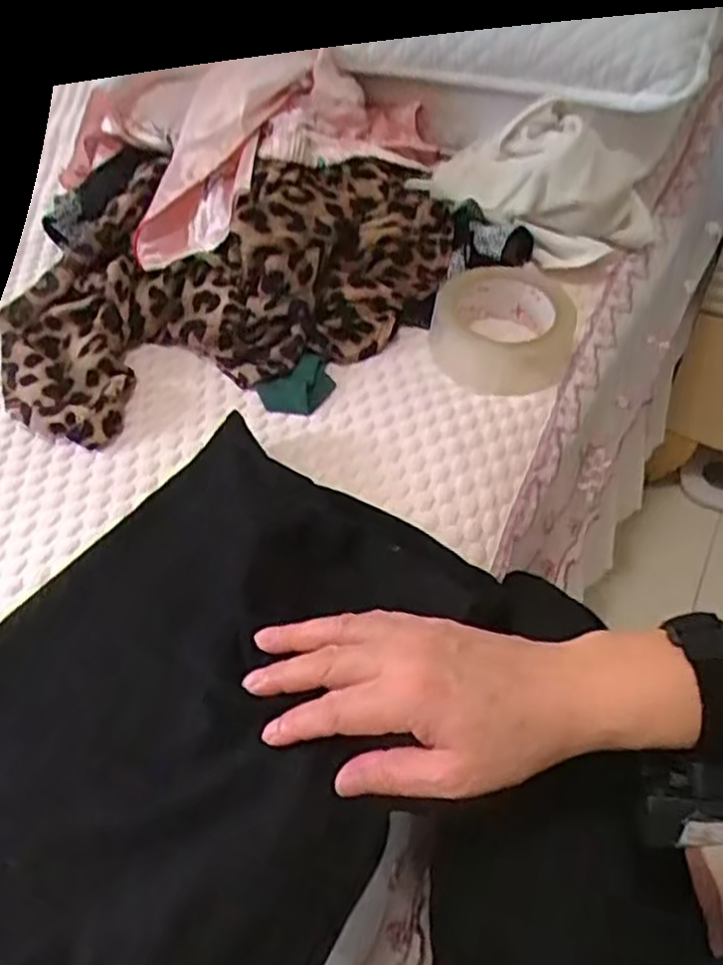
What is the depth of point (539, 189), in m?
0.595
